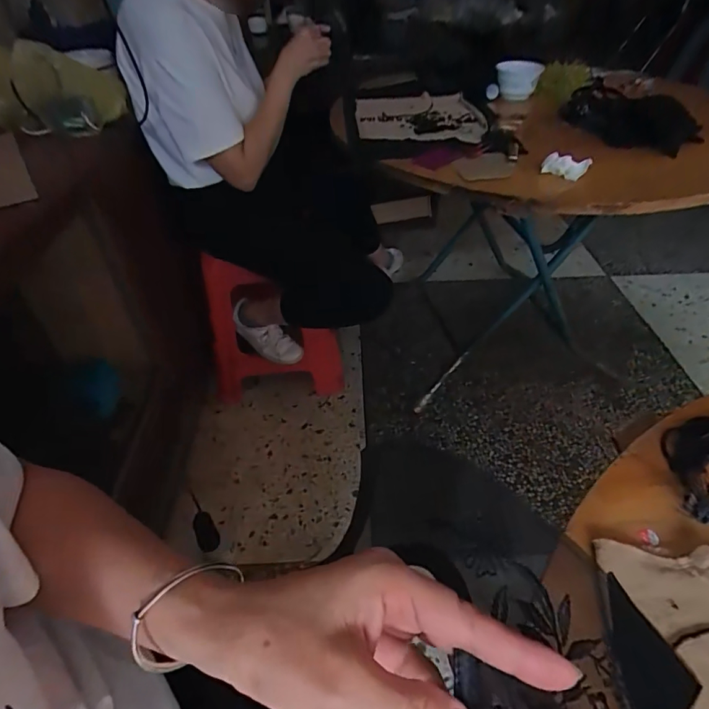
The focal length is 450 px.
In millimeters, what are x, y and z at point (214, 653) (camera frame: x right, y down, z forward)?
(-56, 121, 183)

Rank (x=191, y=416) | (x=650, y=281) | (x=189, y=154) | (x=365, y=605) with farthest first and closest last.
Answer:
(x=650, y=281), (x=191, y=416), (x=189, y=154), (x=365, y=605)

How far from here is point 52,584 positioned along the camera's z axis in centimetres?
25.7

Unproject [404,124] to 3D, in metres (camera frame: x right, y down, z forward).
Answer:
(0.115, -0.529, 1.045)

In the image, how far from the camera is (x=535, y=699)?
179 mm

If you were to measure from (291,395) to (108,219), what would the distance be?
707 millimetres

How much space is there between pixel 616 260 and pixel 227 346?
1647mm

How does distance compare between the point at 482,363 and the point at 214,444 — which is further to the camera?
the point at 482,363

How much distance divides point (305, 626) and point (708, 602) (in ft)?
0.91

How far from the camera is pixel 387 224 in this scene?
6.482ft

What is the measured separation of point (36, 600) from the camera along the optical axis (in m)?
0.26

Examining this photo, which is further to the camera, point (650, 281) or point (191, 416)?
point (650, 281)

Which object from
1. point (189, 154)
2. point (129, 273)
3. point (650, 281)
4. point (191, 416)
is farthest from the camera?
point (650, 281)

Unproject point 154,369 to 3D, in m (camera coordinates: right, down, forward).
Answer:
(-0.515, 0.037, 1.165)

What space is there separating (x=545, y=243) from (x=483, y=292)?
23.86 inches

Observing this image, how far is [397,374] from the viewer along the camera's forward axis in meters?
1.55

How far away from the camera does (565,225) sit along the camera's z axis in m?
1.19

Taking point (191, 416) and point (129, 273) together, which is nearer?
point (129, 273)

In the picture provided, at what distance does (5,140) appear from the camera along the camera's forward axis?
2.612ft

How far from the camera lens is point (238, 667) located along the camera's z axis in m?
0.18

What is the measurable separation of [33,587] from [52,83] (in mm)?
828

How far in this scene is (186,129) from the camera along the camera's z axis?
85.3 centimetres

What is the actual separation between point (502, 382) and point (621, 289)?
2.441 ft
